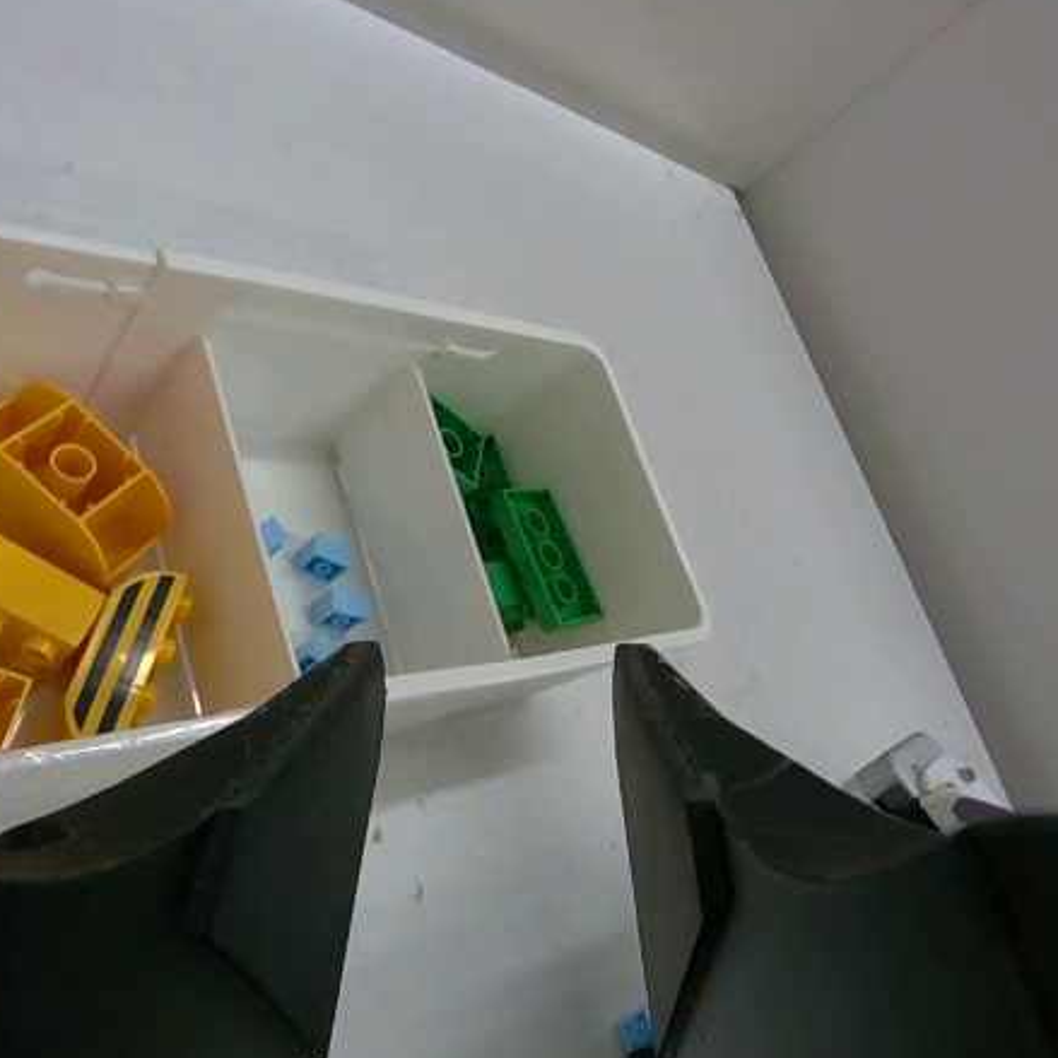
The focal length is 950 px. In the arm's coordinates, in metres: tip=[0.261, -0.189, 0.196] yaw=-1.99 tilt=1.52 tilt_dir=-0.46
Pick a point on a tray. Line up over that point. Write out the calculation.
Tray: at (567, 355)
Where the gripper would land: (101, 919)
Gap right in the image ≈ 0.105 m
Gap up in the image ≈ 0.234 m
Image right, in the arm's axes = (cos(yaw), sin(yaw)) = (cos(-1.99), sin(-1.99)) = (-0.407, -0.913)
Image up, in the arm's axes = (-sin(yaw), cos(yaw)) = (0.913, -0.407)
Move = gap right × image right + gap up × image up = 0.105 × (-0.407, -0.913) + 0.234 × (0.913, -0.407) = (0.171, -0.191) m
New position = tip + move = (0.261, -0.189) + (0.171, -0.191) = (0.432, -0.380) m
Distance to move = √(0.171² + (-0.191)²) = 0.256 m
Already lined up (within 0.02 m)? 0.256 ≥ 0.02, so no
